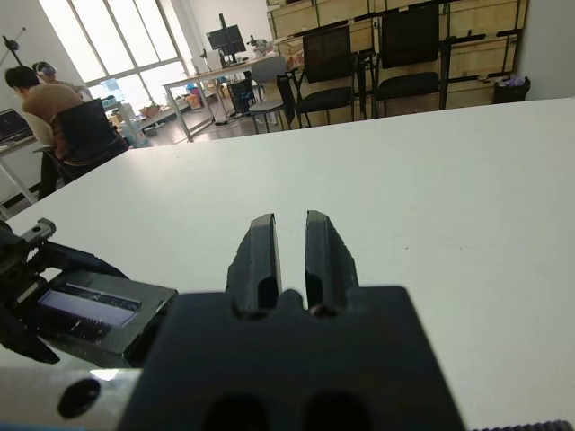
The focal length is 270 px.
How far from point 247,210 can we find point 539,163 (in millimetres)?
399

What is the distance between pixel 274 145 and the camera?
2.096 ft

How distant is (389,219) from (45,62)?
4.392 meters

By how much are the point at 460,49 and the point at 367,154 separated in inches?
99.05

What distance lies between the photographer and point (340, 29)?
7.685 ft

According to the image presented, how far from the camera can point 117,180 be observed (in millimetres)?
692

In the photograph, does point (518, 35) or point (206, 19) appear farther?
point (206, 19)

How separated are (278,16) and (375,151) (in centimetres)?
316.9

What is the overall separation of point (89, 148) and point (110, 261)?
6.875 ft

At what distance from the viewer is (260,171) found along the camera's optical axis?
1.718ft

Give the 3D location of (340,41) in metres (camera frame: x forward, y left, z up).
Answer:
(2.367, -0.385, 1.682)

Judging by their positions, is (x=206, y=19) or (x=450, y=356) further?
(x=206, y=19)

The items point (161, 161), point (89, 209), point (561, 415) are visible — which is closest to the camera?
point (561, 415)

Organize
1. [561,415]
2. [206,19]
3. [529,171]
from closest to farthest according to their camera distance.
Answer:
1. [561,415]
2. [529,171]
3. [206,19]

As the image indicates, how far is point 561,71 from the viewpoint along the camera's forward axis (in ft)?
6.297

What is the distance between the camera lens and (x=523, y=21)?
1945mm

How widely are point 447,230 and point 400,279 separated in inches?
3.42

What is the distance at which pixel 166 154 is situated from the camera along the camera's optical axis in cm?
79.1

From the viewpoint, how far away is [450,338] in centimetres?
18.9

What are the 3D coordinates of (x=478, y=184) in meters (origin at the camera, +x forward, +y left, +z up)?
(0.333, -0.227, 0.057)

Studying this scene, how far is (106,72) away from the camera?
3.639 meters

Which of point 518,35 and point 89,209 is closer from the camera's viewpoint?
point 89,209

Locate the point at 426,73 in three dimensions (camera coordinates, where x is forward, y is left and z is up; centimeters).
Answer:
(220.4, -107.5, 130.7)
